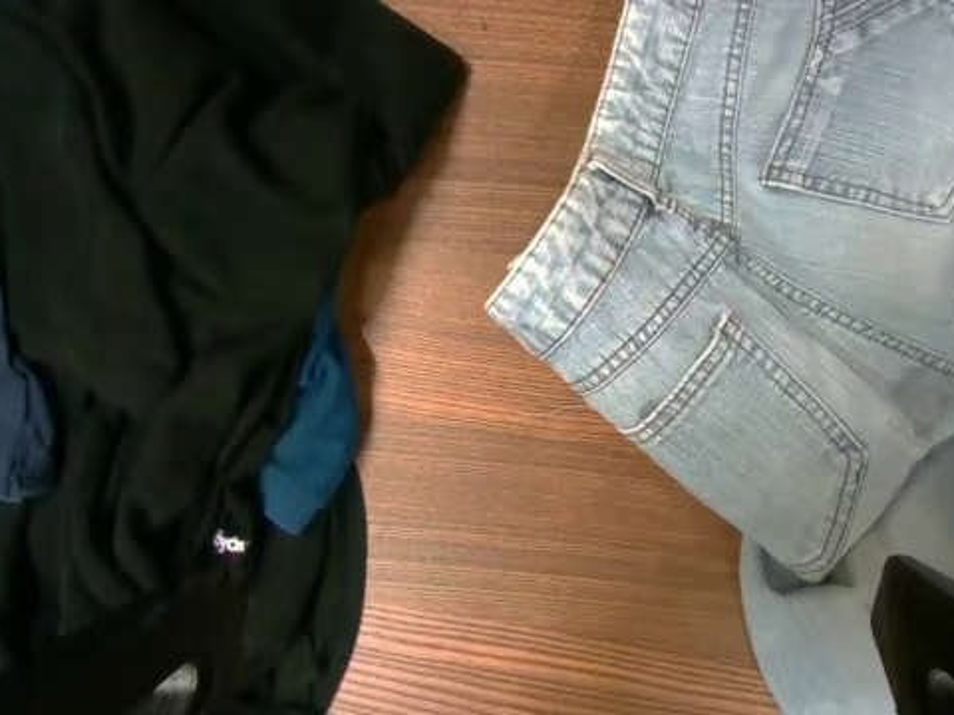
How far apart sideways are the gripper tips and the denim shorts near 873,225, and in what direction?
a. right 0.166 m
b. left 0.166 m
a.
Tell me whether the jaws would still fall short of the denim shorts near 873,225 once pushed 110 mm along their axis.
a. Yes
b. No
a.
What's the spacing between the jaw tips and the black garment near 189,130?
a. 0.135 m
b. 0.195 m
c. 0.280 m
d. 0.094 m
c.
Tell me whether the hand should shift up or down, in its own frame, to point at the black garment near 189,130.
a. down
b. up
b.
